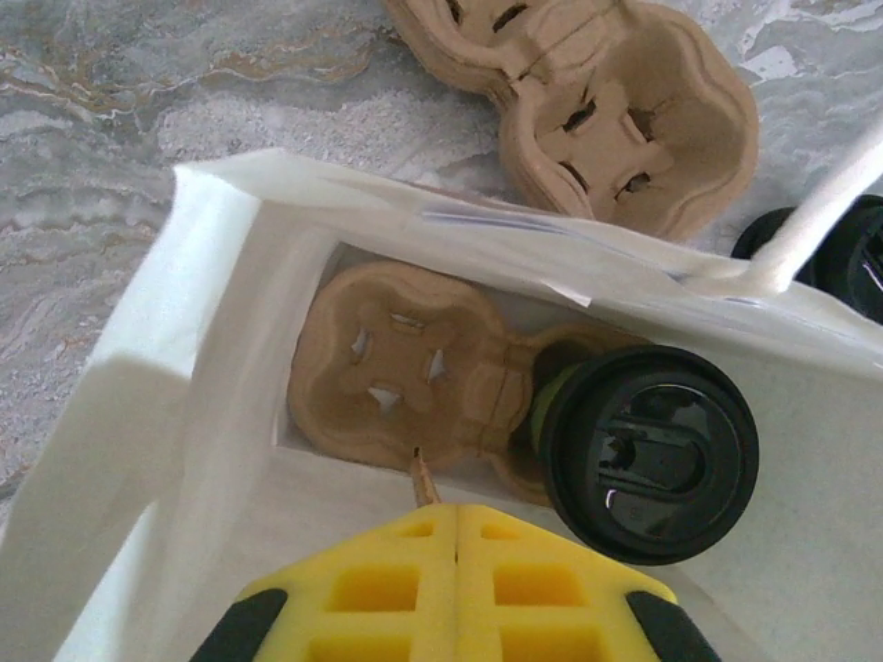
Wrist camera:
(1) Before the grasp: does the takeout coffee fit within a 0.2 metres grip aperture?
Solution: Yep
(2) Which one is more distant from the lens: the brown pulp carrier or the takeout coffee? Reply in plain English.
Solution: The brown pulp carrier is more distant.
